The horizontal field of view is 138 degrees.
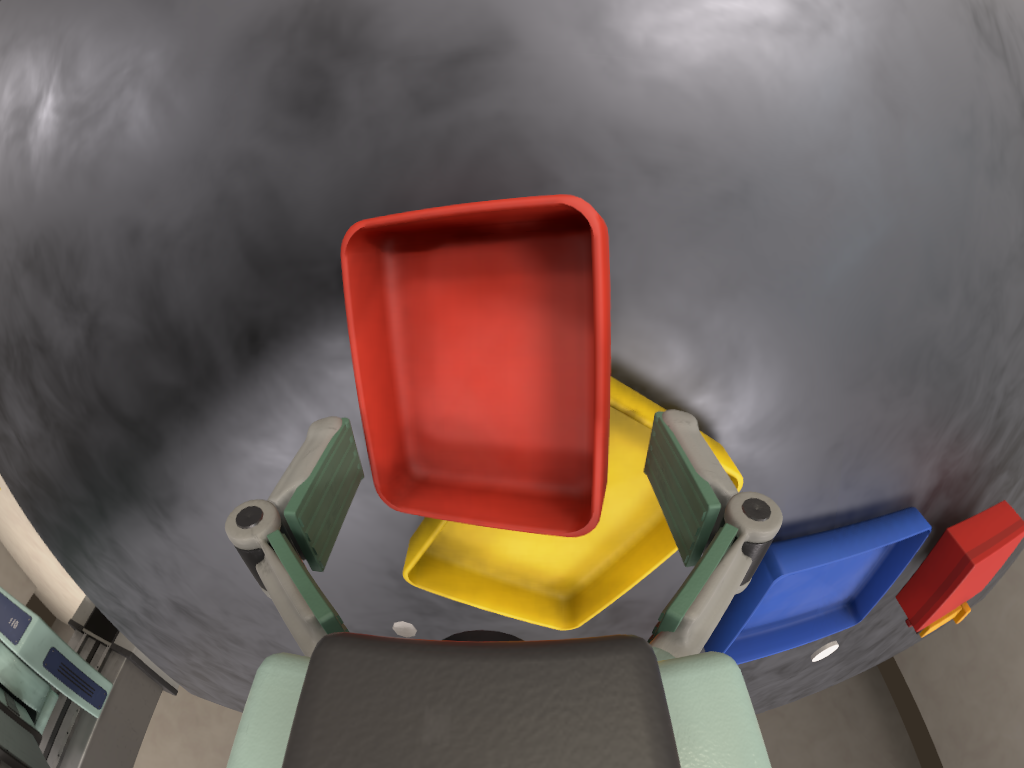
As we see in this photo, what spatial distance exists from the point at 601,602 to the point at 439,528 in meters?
0.11

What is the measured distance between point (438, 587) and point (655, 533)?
0.383 ft

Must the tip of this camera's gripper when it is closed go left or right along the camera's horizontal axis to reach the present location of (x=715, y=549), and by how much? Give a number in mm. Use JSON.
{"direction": "right", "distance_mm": 47}

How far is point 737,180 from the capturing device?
133 mm

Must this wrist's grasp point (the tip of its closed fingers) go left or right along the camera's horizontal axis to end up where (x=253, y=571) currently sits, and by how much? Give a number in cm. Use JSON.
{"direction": "left", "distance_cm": 6.2}

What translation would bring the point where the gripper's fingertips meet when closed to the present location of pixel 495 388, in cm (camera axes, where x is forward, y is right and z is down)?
(0.9, -0.2, -1.8)

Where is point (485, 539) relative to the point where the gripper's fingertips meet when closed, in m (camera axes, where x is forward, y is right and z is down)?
(0.079, -0.011, 0.063)

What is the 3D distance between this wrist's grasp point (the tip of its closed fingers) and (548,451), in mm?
19

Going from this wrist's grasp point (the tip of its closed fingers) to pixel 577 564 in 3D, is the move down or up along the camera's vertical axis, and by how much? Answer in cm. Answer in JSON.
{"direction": "down", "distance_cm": 8.4}

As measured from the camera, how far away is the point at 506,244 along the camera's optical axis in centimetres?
12.9

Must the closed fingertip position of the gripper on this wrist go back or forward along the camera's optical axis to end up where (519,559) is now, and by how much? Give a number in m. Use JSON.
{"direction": "forward", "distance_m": 0.088}

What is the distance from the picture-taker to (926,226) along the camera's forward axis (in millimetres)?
133

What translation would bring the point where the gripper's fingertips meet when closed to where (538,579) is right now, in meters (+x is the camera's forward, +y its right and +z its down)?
(0.098, 0.019, 0.096)

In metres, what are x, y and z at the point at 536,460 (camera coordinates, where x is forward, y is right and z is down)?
(0.147, 0.009, 0.027)

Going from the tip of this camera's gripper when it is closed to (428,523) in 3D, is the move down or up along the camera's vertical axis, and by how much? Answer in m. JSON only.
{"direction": "down", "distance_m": 0.046}

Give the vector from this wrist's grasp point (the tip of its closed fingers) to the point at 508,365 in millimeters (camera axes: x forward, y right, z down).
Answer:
(5, 2, -26)

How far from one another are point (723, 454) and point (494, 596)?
0.468 ft

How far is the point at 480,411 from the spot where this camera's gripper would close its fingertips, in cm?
1.9

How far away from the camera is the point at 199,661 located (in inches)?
14.34

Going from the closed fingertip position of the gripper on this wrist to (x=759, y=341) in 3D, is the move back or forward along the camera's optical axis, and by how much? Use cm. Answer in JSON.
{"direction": "forward", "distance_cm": 3.0}
